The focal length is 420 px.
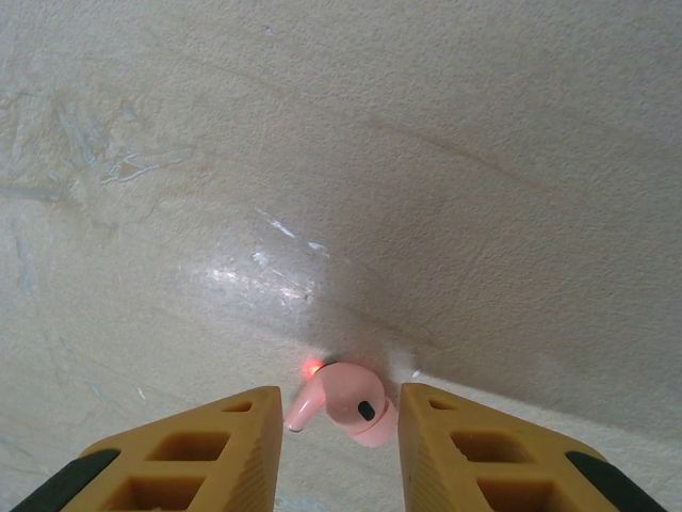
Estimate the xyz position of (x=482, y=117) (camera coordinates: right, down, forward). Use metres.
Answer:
(0.028, -0.027, 0.082)

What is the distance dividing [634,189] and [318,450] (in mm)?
103

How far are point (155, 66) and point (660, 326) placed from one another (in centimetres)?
12.5

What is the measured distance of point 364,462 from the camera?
0.119m

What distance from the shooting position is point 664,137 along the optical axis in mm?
74

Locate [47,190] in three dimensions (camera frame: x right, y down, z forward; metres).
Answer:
(-0.085, -0.018, 0.122)

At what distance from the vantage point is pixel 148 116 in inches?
4.08

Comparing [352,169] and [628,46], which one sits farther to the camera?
[352,169]

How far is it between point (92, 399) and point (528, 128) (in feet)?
0.524

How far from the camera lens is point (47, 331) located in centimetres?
14.2

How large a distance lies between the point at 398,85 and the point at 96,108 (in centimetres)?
7.8

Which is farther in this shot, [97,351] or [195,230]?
[97,351]

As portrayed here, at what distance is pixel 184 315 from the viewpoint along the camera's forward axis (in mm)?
121

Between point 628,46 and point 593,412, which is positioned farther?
point 593,412

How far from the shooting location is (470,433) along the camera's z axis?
2.82 inches

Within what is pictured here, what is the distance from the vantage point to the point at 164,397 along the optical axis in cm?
13.5

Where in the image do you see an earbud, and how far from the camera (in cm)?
(346, 400), 9.9 cm

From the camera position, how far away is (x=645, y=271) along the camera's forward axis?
82 millimetres
